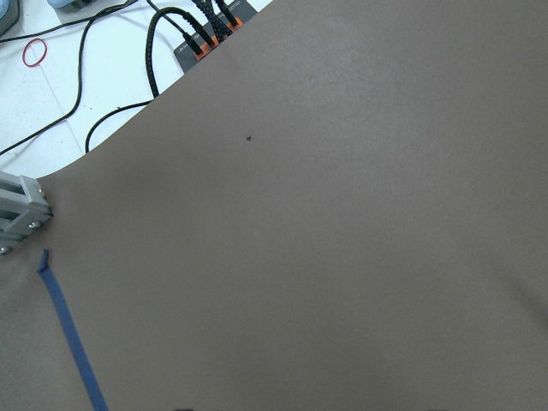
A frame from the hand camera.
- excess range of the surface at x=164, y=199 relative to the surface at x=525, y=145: 64 mm.
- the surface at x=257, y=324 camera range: 248 mm.
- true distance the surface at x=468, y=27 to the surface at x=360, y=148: 101 mm.
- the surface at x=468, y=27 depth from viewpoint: 249 mm.
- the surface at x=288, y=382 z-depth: 234 mm.
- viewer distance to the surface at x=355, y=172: 250 mm.
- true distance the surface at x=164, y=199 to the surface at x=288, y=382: 150 mm.
